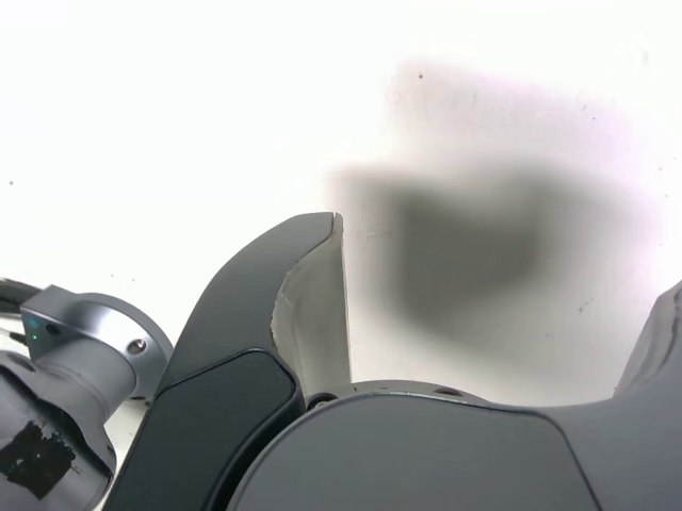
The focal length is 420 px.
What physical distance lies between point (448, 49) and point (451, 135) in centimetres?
3.9

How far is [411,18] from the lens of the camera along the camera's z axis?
18.6 centimetres

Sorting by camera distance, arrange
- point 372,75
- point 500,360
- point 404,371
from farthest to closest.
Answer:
point 404,371 > point 500,360 > point 372,75

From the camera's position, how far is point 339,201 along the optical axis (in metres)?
0.237

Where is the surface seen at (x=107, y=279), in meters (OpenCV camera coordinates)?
(-0.171, 0.017, 0.306)

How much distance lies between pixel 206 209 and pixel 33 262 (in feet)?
0.535

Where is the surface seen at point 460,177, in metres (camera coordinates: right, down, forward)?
(0.064, -0.041, 0.216)

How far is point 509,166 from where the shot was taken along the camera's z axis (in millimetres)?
208

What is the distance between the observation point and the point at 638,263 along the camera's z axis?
21.9 cm

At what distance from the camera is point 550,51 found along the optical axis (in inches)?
7.12

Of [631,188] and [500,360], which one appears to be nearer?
[631,188]

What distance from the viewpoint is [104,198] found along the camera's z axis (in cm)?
27.0

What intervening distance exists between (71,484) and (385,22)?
0.326 metres

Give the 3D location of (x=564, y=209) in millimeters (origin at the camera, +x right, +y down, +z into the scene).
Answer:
(117, -24, 213)

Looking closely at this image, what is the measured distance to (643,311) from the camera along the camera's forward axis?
0.760 ft

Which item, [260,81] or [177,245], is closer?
[260,81]

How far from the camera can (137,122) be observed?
9.39 inches

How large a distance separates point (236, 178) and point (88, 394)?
0.179m

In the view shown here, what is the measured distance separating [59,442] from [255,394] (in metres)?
0.269

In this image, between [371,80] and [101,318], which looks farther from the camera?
[101,318]

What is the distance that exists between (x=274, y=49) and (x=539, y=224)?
16.3cm

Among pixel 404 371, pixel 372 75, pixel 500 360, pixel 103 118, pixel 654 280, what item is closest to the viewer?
pixel 372 75

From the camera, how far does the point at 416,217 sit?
232 mm
